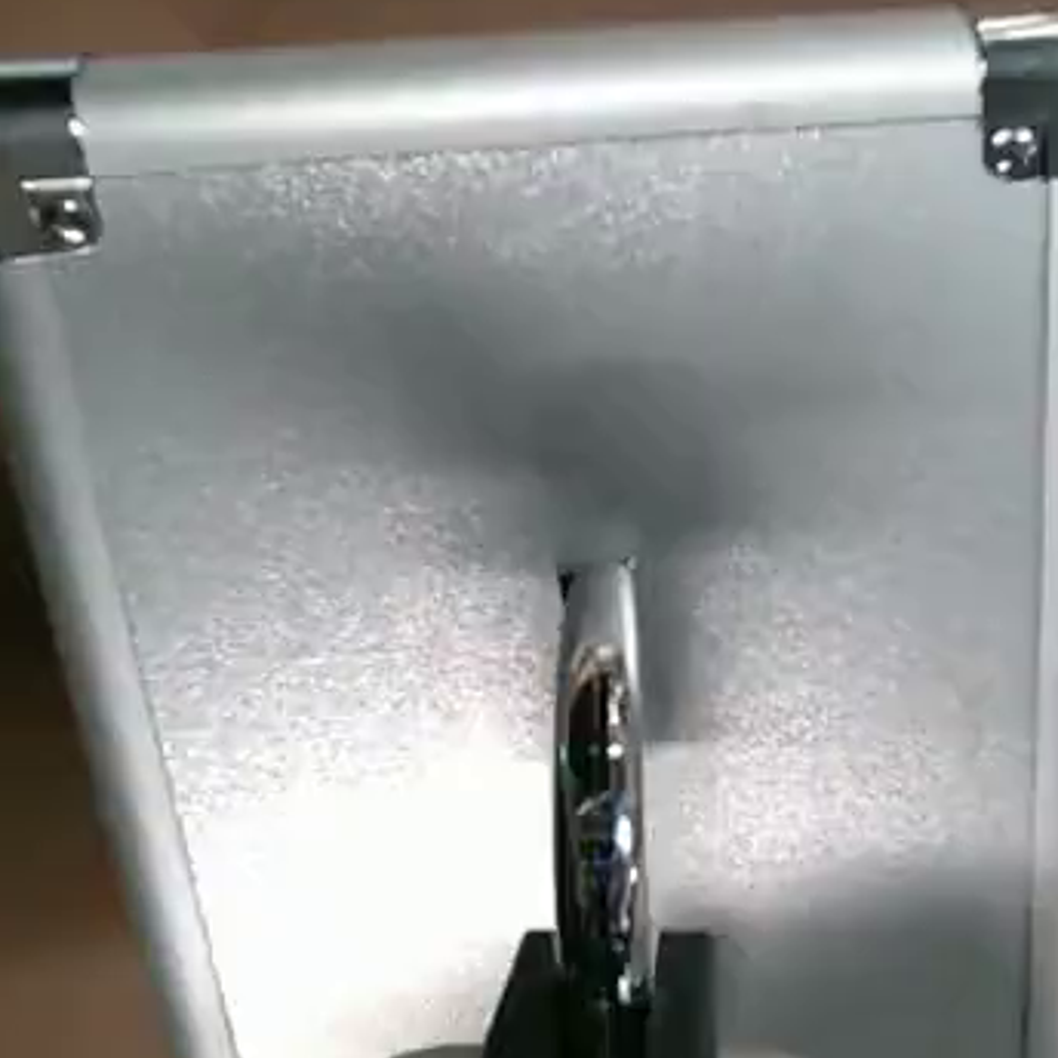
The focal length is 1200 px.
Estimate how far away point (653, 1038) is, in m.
0.123
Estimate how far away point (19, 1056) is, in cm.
35.3
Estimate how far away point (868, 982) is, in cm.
19.8
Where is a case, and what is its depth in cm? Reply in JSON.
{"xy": [376, 333], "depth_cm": 15.2}
